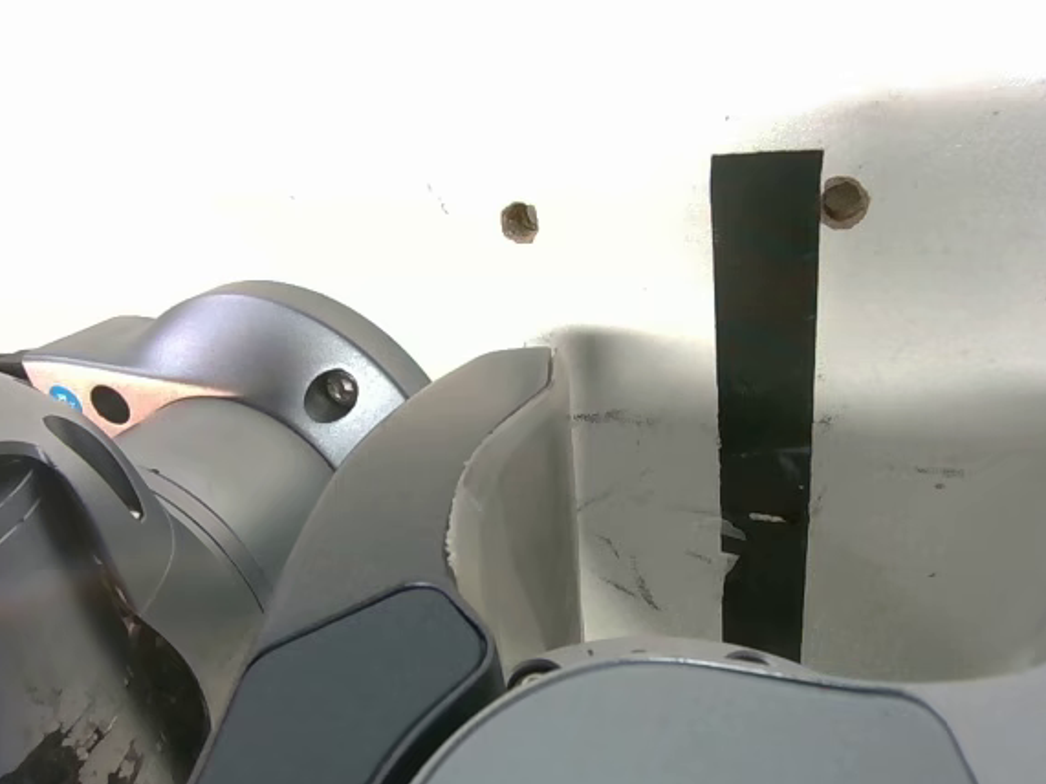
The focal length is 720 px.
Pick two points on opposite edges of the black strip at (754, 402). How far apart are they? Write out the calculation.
Physical span ≈ 2.0 cm
Endpoints: (718, 401), (811, 405)
Span in the image = √((811 - 718)² + (405 - 401)²) = 93 px
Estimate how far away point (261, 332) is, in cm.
17.5
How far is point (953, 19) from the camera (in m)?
0.115
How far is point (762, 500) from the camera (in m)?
0.169
